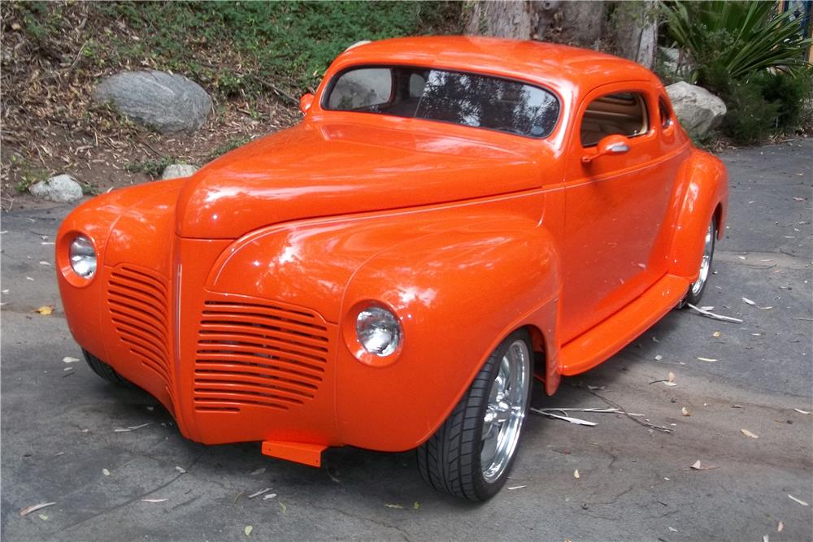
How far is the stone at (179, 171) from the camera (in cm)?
783.2
